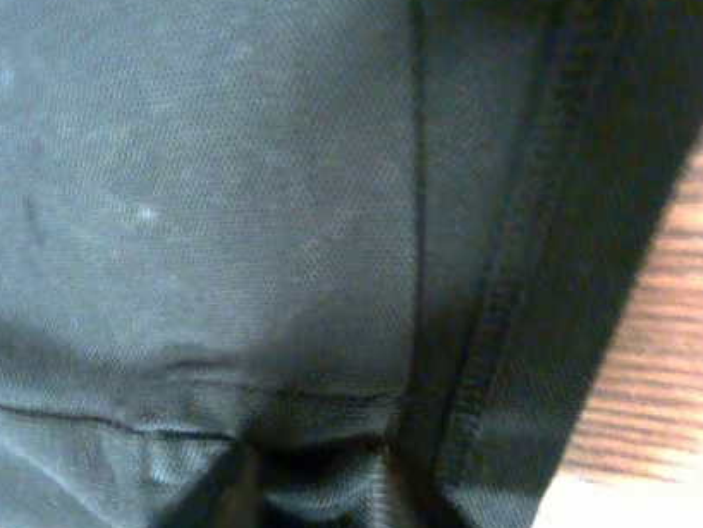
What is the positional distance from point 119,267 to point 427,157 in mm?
58

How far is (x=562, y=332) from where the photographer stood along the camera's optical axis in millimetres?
84

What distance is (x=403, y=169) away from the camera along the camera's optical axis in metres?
0.080

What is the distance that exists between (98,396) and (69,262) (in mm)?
29

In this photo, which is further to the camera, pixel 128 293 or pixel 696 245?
pixel 128 293

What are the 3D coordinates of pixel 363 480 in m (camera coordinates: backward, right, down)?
(-0.098, 0.002, 0.038)

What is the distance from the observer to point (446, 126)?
77 millimetres

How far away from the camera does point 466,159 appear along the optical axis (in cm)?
7.8

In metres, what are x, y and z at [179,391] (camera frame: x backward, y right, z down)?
(-0.104, -0.033, 0.024)

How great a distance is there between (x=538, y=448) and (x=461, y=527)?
0.033 meters

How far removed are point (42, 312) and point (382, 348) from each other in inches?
2.75

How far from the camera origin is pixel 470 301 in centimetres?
8.5

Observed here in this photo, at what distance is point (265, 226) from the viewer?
88 mm

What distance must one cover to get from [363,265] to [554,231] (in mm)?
27

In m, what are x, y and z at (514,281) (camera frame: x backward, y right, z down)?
(-0.082, 0.023, 0.002)

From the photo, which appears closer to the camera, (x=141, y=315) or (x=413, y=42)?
(x=413, y=42)

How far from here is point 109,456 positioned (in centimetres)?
11.5

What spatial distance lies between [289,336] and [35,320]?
57 mm

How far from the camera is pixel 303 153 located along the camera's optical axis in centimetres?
8.2

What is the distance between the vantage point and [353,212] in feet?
0.273
